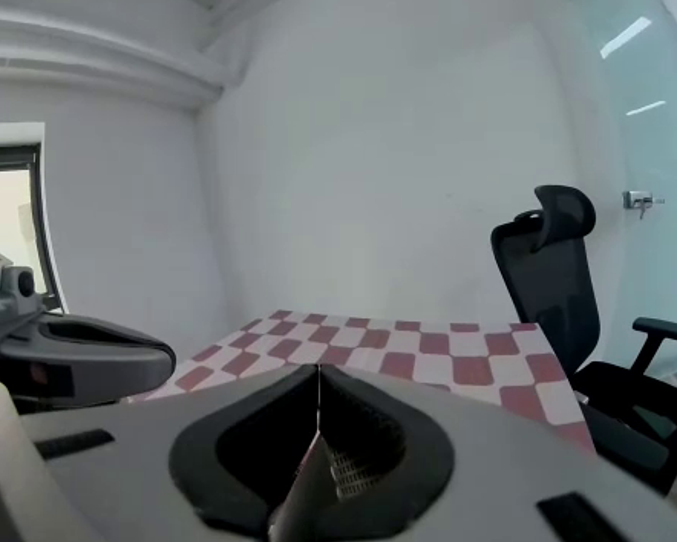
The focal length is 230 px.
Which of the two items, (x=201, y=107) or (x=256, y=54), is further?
(x=201, y=107)

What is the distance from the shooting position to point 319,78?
3.174 ft

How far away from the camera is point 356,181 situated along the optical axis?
1.08 meters

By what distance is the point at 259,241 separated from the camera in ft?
4.57

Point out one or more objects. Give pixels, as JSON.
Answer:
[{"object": "chair", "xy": [576, 293]}]

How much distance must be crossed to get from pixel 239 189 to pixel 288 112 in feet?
1.85

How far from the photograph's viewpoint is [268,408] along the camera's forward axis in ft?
0.23

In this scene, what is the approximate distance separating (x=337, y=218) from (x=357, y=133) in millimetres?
433

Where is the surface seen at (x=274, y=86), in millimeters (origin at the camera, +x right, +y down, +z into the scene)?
(-349, -1048, 1052)

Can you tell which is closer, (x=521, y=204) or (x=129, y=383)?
(x=129, y=383)

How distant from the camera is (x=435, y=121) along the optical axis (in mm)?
879

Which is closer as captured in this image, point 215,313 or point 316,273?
point 316,273

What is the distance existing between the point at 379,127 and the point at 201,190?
50.23 inches

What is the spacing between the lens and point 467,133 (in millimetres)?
852

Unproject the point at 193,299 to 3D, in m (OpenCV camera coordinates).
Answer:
(-0.980, 0.209, 1.409)

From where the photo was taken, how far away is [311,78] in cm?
97.9

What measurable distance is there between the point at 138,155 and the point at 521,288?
6.132ft

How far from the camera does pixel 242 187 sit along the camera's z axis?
4.336 feet
